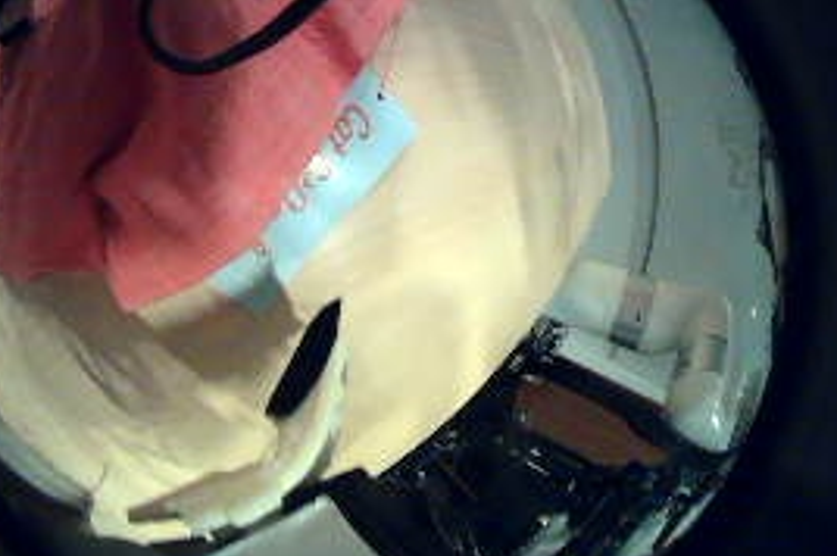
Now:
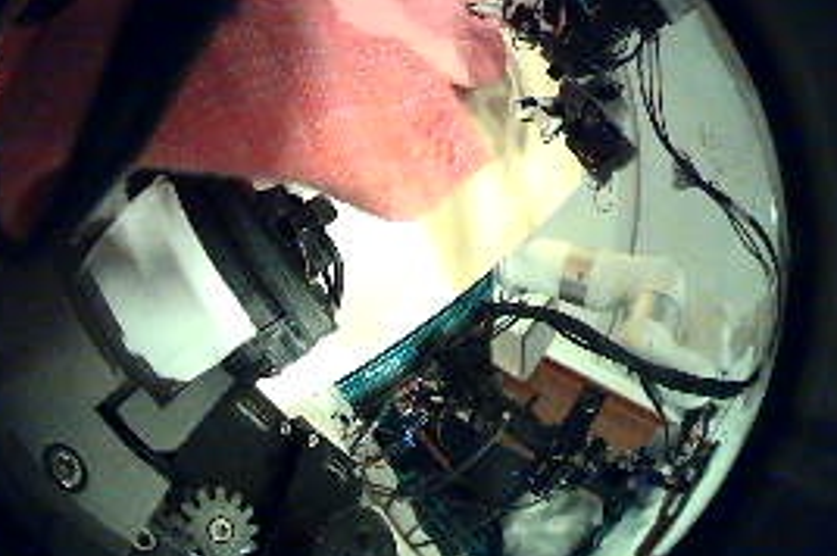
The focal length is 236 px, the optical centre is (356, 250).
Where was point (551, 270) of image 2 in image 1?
[603, 304]
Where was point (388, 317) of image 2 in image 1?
[398, 439]
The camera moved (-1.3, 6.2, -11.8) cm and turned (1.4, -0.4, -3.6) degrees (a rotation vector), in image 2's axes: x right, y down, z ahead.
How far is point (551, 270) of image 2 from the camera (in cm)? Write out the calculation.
Same point in image 1: (603, 304)
Lens distortion: too large to triangulate
Estimated depth ≈ 30.4 cm
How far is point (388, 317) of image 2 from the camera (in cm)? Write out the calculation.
Same point in image 1: (398, 439)
Lens distortion: too large to triangulate
Estimated depth ≈ 24.7 cm
